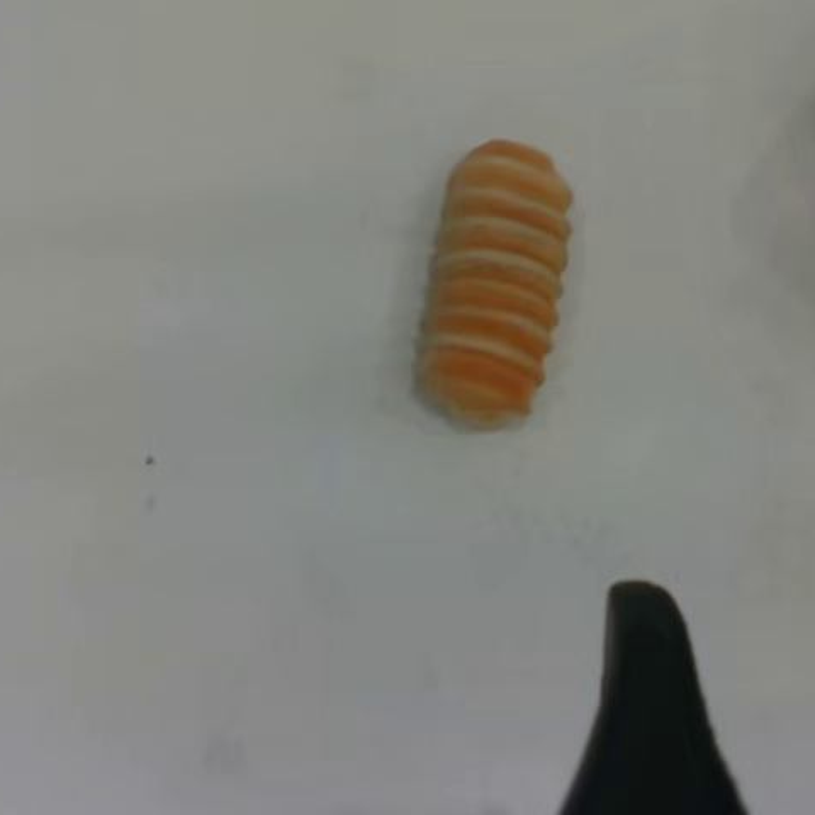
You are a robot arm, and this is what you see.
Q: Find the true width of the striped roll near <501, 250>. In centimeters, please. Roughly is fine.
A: roughly 6 centimeters
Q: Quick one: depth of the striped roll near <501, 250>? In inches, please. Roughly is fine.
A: roughly 19 inches
